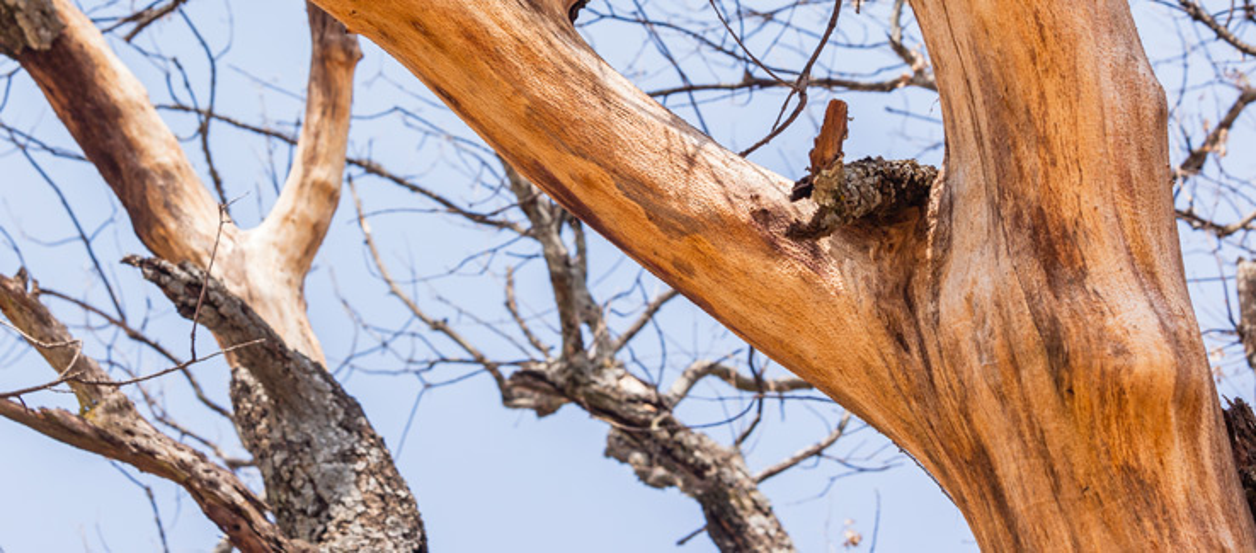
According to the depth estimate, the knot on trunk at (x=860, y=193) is 1.32 meters from the camera.
